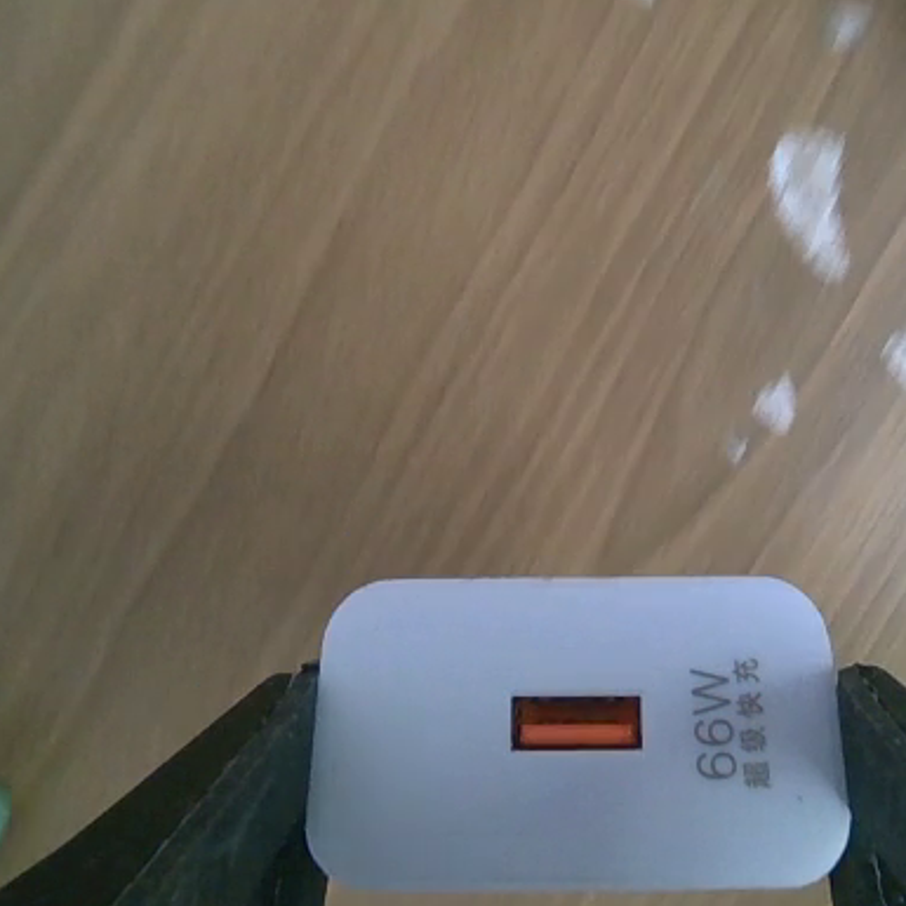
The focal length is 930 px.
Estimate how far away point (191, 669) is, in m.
0.185
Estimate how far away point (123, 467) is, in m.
0.179
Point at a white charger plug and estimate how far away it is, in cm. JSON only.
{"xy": [525, 733], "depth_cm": 8.7}
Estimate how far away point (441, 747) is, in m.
0.086
